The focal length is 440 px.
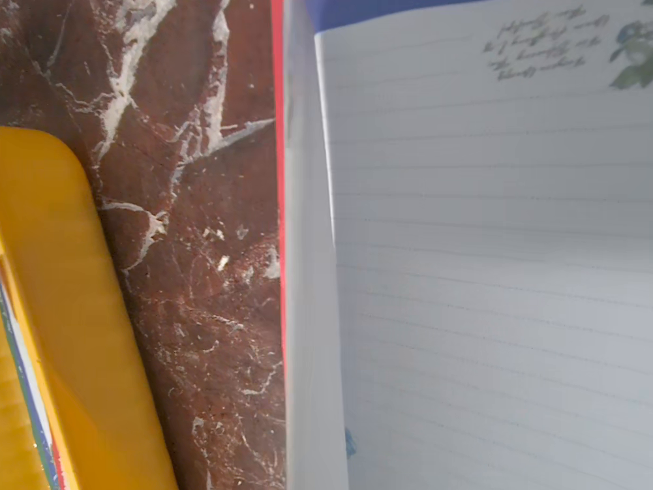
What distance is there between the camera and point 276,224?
0.671 ft

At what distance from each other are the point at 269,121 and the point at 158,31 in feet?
0.270

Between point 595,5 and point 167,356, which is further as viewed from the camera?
point 167,356

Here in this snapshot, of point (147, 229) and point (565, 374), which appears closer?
point (565, 374)

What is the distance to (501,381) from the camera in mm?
160

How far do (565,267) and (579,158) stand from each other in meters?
0.031

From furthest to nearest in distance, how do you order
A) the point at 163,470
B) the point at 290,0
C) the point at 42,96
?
1. the point at 42,96
2. the point at 163,470
3. the point at 290,0

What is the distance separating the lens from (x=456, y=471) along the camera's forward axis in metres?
0.173

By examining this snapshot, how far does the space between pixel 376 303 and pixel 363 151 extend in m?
0.056

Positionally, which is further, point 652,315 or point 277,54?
point 277,54

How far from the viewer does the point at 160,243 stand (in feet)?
0.823

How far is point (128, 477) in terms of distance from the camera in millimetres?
236

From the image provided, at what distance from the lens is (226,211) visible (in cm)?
22.0

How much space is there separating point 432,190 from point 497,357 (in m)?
0.060

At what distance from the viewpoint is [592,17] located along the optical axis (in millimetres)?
136

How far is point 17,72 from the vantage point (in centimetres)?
30.5

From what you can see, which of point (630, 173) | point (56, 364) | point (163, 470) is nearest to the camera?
point (630, 173)

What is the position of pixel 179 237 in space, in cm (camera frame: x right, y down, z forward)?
(-8.4, -0.3, 24.1)

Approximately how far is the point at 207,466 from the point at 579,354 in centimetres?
21.7

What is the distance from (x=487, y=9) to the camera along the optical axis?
14.9cm

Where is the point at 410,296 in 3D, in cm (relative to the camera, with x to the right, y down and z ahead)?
(3.2, 1.9, 17.4)

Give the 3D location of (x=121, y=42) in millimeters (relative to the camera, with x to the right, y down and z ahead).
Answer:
(-113, -102, 242)

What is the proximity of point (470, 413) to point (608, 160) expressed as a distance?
91 mm
